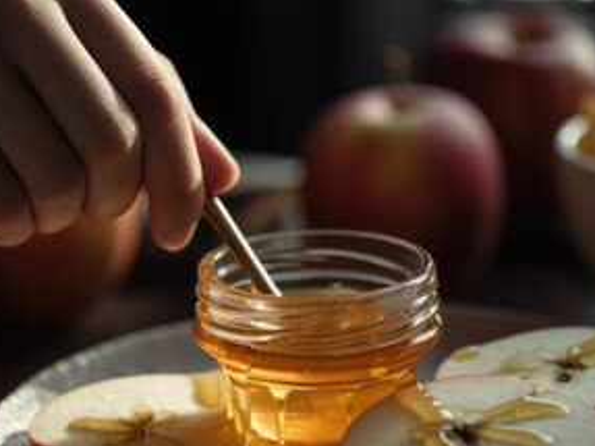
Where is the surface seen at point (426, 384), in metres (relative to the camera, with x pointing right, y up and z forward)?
(0.05, -0.07, 0.74)

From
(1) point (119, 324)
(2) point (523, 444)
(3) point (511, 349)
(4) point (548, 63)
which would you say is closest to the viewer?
(2) point (523, 444)

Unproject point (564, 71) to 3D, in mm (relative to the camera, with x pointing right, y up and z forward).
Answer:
(188, 106, 1254)

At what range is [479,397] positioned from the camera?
0.72 meters

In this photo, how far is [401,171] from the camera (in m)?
1.11

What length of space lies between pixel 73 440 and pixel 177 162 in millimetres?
125

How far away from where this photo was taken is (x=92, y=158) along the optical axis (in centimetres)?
74

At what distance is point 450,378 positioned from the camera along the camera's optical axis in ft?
2.46

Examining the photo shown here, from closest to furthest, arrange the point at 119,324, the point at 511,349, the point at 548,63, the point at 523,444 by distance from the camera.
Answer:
the point at 523,444 → the point at 511,349 → the point at 119,324 → the point at 548,63

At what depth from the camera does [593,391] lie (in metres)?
0.75

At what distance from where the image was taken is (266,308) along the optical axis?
76 cm

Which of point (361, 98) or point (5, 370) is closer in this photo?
point (5, 370)

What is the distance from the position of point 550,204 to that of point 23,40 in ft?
1.90

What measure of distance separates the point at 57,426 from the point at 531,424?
205 mm

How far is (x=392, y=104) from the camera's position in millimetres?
1179

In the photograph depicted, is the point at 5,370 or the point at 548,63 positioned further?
the point at 548,63

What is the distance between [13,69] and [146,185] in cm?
8

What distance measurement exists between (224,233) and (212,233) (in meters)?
0.29

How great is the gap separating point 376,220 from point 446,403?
16.2 inches

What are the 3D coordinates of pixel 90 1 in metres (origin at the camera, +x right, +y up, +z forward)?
(-0.09, 0.09, 0.76)

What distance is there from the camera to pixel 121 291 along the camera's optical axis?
1088mm

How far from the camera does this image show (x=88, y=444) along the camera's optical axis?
74cm

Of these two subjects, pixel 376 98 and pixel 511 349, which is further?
pixel 376 98
